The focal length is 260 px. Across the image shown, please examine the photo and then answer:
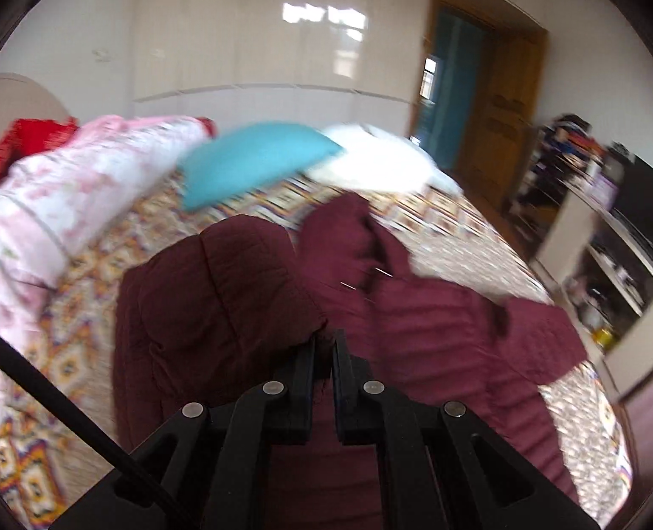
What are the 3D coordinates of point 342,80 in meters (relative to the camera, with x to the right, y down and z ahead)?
(0.118, -1.306, 1.514)

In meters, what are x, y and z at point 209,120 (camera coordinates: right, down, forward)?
(-0.516, -0.642, 0.944)

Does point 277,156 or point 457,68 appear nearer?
point 277,156

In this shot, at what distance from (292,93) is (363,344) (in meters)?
1.794

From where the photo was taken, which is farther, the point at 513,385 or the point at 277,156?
the point at 277,156

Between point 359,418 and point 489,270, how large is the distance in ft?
1.904

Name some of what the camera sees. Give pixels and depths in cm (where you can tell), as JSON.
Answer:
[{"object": "white pillow", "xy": [377, 164], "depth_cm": 69.2}, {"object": "bright patterned cover", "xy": [71, 359]}, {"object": "pink flowery quilt", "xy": [63, 189]}]

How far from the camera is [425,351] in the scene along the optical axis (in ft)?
1.074

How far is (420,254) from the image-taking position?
0.530 m

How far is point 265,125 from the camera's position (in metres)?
0.640

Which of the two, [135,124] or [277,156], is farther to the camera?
[135,124]

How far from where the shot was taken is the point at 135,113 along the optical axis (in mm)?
1332

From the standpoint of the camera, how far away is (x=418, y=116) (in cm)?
237.9

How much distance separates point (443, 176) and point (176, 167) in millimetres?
899

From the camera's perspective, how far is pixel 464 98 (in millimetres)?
2373

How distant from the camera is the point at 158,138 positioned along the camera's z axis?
0.616m

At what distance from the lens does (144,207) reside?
0.580 meters

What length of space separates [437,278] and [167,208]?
66.1 cm
